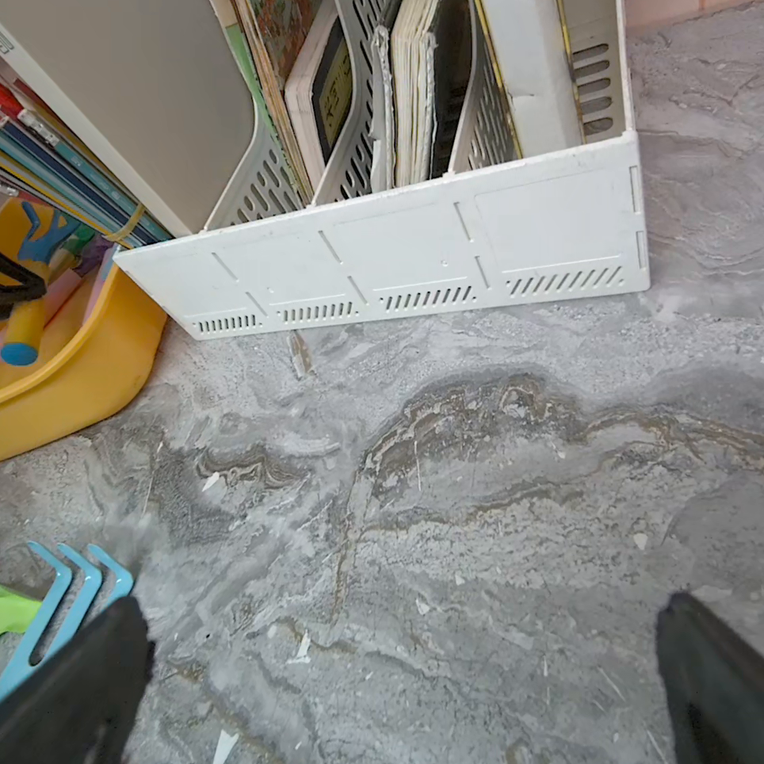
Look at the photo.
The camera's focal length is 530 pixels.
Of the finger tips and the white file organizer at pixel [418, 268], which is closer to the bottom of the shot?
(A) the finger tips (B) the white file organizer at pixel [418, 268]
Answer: (A) the finger tips
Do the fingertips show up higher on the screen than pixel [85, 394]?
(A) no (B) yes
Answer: (A) no
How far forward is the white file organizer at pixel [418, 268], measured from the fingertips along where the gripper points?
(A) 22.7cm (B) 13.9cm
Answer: (A) 22.7cm
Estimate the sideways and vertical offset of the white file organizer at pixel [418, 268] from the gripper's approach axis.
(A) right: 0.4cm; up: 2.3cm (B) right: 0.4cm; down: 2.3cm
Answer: (B) right: 0.4cm; down: 2.3cm
